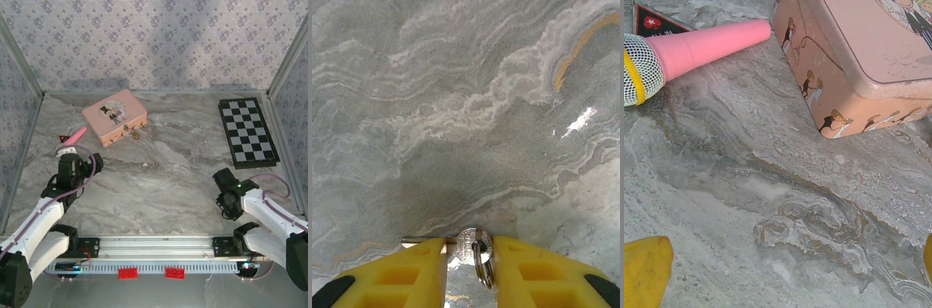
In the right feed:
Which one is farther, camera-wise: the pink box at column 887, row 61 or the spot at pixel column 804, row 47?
spot at pixel column 804, row 47

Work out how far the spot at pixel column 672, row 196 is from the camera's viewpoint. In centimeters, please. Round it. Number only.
19

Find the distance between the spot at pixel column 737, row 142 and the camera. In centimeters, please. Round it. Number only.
22

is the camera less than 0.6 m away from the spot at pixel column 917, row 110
Yes.

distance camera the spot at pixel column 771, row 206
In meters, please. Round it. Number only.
0.21

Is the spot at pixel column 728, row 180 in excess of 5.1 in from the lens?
Yes.

